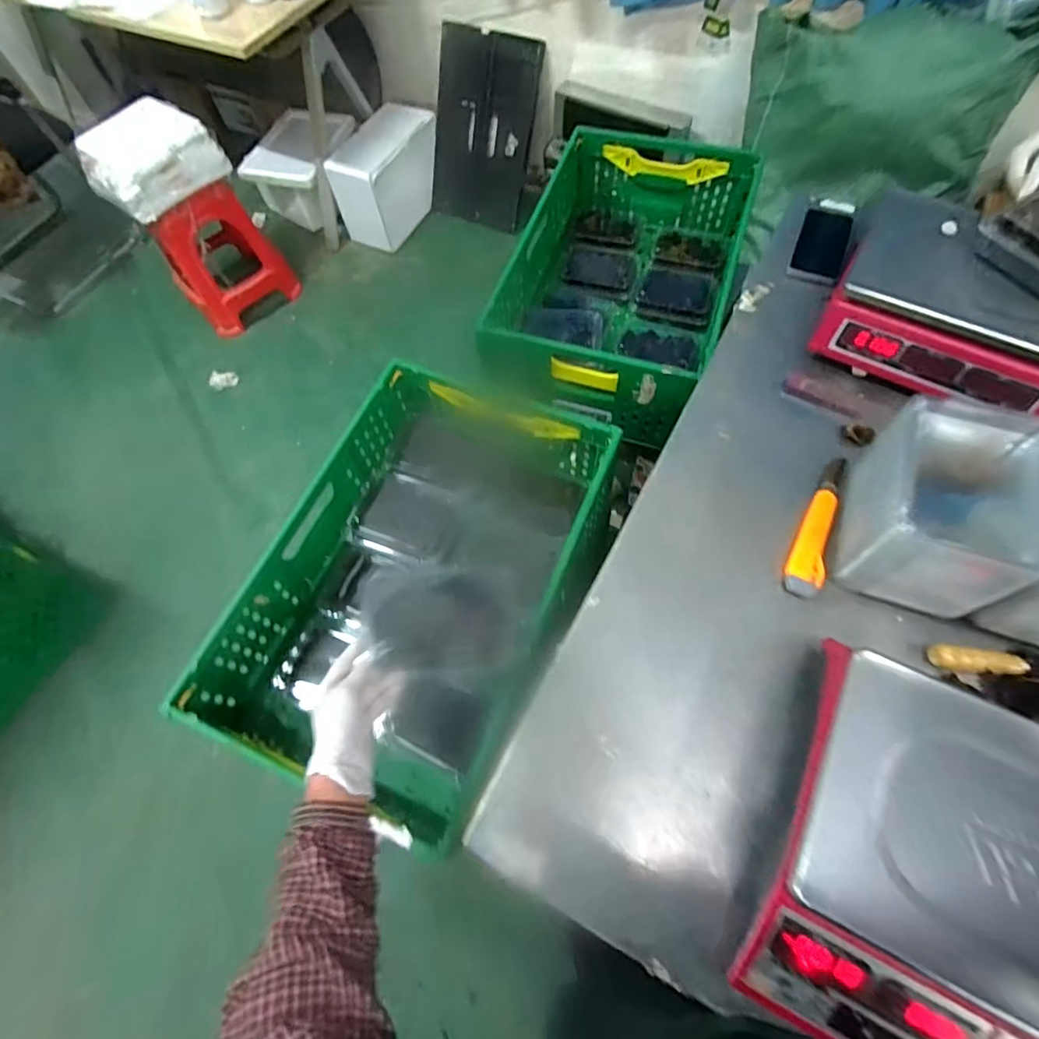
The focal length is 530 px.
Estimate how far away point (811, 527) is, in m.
0.644
